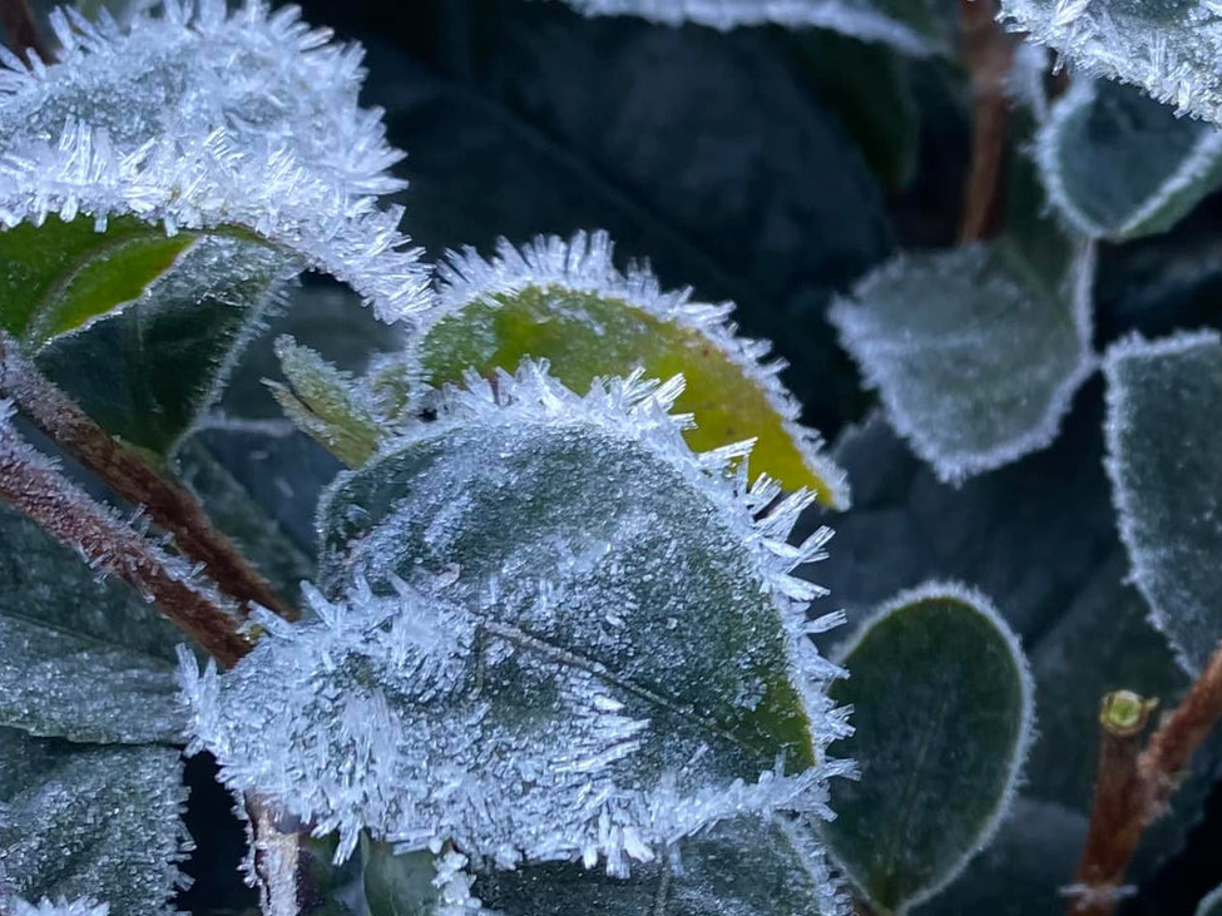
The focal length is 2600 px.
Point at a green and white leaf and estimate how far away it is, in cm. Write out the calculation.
Position in the image: (535, 638)
Edge pixels: (187, 698), (812, 595)
Size in the image = √((812 - 187)² + (698 - 595)²) = 633 px
True size ≈ 4.5 cm
Depth = focal length × true size / size in the image = 2600 × 4.5 / 633 = 18.5 cm
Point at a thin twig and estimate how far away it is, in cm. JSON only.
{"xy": [114, 465], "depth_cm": 20.4}
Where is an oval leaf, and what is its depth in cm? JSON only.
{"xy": [926, 739], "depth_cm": 24.4}
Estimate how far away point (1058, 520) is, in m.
0.28
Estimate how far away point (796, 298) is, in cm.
31.2
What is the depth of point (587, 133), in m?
0.30
